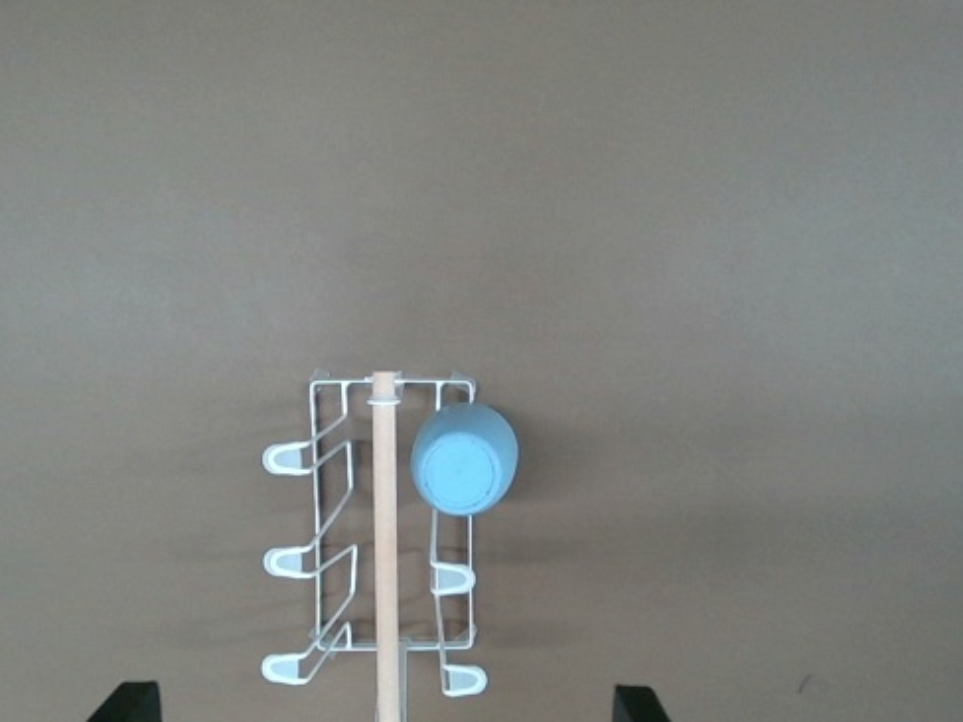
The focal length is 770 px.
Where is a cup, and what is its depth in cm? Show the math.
Pixel: (466, 458)
Edges: (411, 460), (518, 460)
Span in the image = 518 - 411 = 107 px
Actual span: about 7.1 cm
Depth = focal length * actual span / span in the image = 770 * 7.1 / 107 = 51.1 cm
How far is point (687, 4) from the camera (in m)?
0.596
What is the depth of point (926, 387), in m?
0.639
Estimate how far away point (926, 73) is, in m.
0.606
